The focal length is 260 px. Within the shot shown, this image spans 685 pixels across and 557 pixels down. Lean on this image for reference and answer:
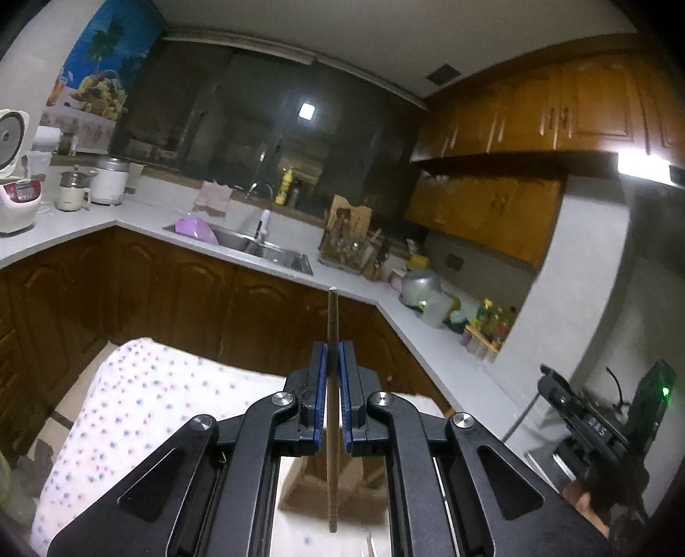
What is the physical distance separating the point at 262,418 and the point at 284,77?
2.127 metres

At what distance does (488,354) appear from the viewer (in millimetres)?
925

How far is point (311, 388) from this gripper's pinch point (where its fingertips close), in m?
0.049

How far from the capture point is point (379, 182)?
1.846 m

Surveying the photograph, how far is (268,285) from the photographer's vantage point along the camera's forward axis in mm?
1220

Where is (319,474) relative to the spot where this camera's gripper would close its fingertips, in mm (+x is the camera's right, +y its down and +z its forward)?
(-13, 210, 139)

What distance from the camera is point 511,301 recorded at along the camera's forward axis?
1.098 m

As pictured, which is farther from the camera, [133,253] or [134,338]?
[134,338]

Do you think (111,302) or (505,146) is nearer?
(505,146)

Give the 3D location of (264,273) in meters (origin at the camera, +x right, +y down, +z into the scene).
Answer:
(-0.302, -0.037, 1.197)

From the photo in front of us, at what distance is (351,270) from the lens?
1.692m

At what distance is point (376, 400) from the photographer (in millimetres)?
75

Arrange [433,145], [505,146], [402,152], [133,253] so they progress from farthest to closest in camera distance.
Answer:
[402,152] > [433,145] > [133,253] > [505,146]

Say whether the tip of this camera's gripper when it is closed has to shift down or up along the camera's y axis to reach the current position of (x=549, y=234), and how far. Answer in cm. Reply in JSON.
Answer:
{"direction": "up", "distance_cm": 21.0}

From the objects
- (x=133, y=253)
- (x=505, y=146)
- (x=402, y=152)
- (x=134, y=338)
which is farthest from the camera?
(x=402, y=152)

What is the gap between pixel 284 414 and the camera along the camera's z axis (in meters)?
0.071

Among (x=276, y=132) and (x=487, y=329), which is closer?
(x=487, y=329)

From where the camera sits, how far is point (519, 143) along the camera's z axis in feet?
2.526

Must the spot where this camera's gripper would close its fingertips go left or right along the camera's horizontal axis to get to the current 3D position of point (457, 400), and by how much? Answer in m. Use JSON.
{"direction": "right", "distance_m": 0.361}

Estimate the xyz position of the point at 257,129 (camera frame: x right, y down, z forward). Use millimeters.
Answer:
(-511, -1073, 1600)

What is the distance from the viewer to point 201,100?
1440 mm

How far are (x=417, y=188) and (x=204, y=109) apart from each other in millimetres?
1691

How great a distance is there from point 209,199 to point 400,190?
137.6 cm

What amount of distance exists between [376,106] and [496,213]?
4.230 feet

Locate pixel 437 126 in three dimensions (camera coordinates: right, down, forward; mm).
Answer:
(722, -1043, 1449)

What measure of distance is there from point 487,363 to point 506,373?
4.62 inches

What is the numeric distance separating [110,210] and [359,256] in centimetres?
154.8
